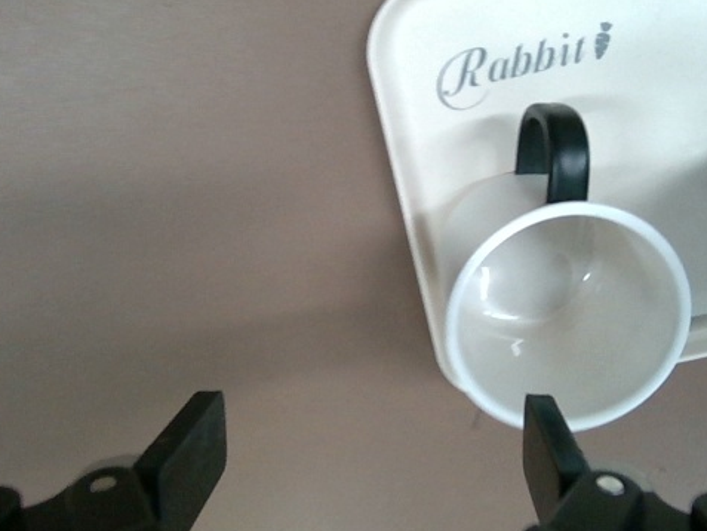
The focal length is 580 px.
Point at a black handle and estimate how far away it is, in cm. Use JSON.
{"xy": [555, 141], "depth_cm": 21.5}
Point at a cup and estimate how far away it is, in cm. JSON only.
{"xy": [568, 292], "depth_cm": 30.5}
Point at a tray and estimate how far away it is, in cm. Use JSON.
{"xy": [692, 30], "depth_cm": 27.4}
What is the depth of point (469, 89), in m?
0.278
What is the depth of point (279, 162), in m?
0.288
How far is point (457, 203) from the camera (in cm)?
29.2
